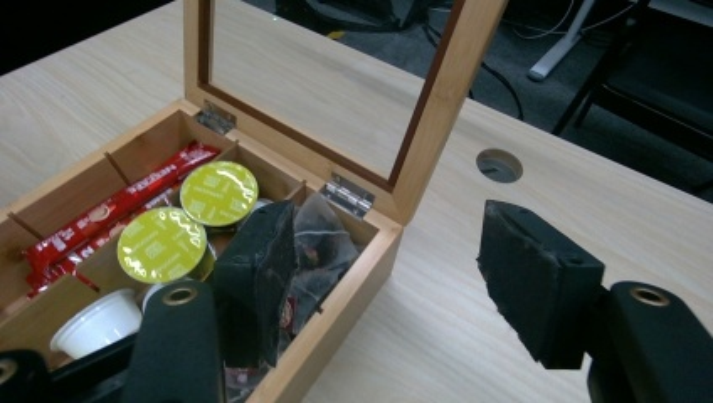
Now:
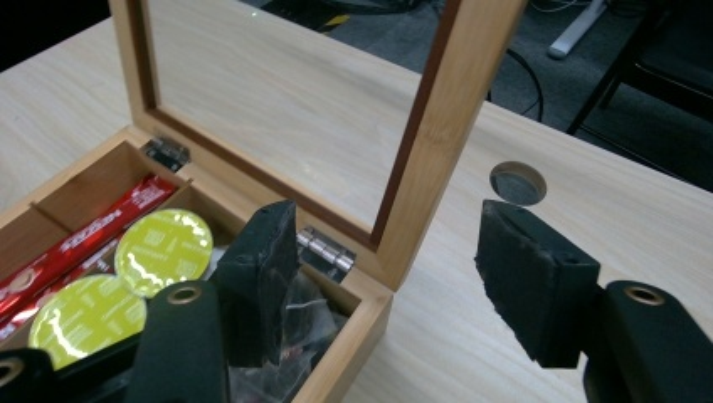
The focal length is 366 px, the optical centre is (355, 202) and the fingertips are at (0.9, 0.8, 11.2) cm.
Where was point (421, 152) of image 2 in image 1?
[432, 107]
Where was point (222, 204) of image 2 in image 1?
[264, 158]
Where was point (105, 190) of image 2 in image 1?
[159, 150]
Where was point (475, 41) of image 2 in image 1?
[473, 29]
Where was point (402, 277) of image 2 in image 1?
[411, 214]
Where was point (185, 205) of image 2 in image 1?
[234, 159]
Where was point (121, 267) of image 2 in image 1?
[186, 202]
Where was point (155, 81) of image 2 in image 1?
[210, 61]
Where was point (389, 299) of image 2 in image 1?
[400, 231]
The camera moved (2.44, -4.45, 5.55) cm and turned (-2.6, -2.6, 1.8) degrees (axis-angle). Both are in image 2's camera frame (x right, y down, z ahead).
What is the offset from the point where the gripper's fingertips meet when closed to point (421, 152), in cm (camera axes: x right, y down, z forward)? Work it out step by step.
In image 1: (432, 107)
Lens distortion: small
Corrected for the turn = (432, 107) rotated by (2.6, 2.6, -1.8) degrees = (447, 85)
Disparity in y = 85 - 152 = -67 px
Pixels from centre = 85 - 202 = -117 px
Depth = (focal length * move down - pixels from centre * move ahead) / disparity = (366 * (-4.45) - (-117) * 5.55) / (-67) = (-1628.7 - (-649.35)) / (-67) = -979.35 / (-67) = 14.6 cm
Right of the camera = (x - centre x) * depth / focal length = (421 - 355) * 14.6 / 366 = 2.6 cm
Down from the camera = (y - centre y) * depth / focal length = (152 - 202) * 14.6 / 366 = -2.0 cm
Offset = (right, down, depth) - fingertips = (2.6, -2.0, 14.6) - (0.9, 0.8, 11.2) = (1.7, -2.8, 3.4) cm
Between the fingers? no
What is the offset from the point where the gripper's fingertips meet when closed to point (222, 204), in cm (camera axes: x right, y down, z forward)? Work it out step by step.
In image 1: (264, 158)
Lens distortion: small
Corrected for the turn = (264, 158) rotated by (2.6, 2.6, -1.8) degrees = (279, 144)
Disparity in y = 144 - 204 = -60 px
Pixels from centre = 144 - 202 = -58 px
Depth = (focal length * move down - pixels from centre * move ahead) / disparity = (366 * (-4.45) - (-58) * 5.55) / (-60) = (-1628.7 - (-321.9)) / (-60) = -1306.8 / (-60) = 21.8 cm
Right of the camera = (x - centre x) * depth / focal length = (222 - 355) * 21.8 / 366 = -7.9 cm
Down from the camera = (y - centre y) * depth / focal length = (204 - 202) * 21.8 / 366 = 0.1 cm
Offset = (right, down, depth) - fingertips = (-7.9, 0.1, 21.8) - (0.9, 0.8, 11.2) = (-8.8, -0.7, 10.6) cm
Between the fingers? no
